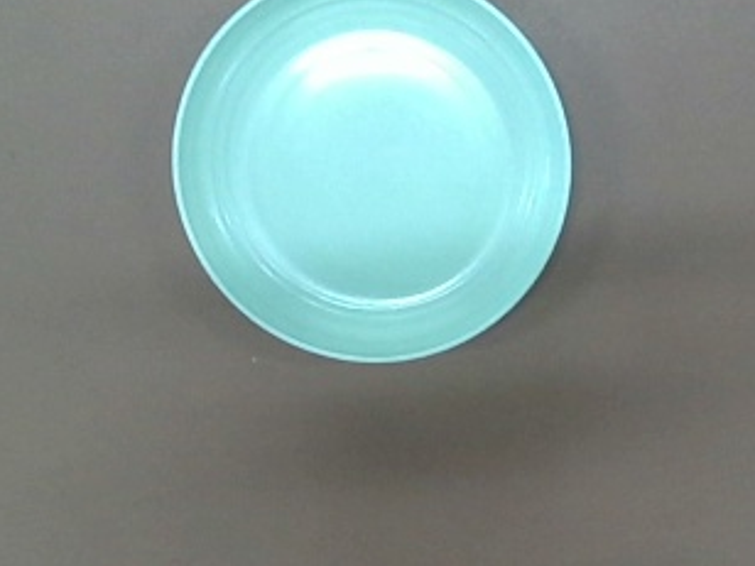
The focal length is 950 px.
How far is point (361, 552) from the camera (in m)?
0.541
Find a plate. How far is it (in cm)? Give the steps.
Pixel: (373, 145)
Opposite edges: (175, 162), (569, 162)
Size in the image = 569 - 175 = 394 px
Physical size ≈ 19.6 cm
Distance from the camera = focal length * physical size / size in the image = 950 * 19.6 / 394 = 47.3 cm
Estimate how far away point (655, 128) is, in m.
0.491
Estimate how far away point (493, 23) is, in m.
0.459
